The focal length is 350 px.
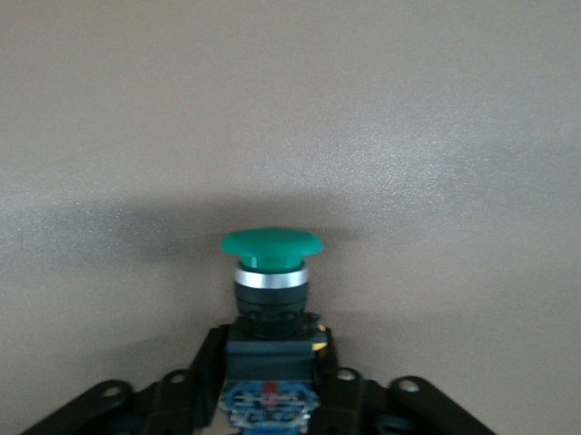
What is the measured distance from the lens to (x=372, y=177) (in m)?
0.153

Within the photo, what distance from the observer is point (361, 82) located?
15.1 centimetres

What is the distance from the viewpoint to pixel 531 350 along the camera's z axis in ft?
0.511

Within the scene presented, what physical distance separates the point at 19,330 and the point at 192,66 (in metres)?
0.144

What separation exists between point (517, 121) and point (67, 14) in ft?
0.659

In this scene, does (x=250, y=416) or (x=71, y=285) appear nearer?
(x=250, y=416)

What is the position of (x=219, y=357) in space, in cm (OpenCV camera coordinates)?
(-2.9, 5.5, 13.9)

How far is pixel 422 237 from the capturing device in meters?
0.154

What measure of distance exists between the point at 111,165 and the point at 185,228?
43 millimetres

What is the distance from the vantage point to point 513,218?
15.3 centimetres

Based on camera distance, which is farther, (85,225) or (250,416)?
(85,225)

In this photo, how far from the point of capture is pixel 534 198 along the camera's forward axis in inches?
5.98

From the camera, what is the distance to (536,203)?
0.152 m

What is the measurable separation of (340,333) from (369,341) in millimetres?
13

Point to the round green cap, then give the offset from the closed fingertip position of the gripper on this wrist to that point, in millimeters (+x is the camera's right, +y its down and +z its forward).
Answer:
(271, 246), offset (3, -49, -31)

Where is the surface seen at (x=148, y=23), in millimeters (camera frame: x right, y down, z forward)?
(-63, -85, 151)

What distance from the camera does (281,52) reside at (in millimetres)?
151
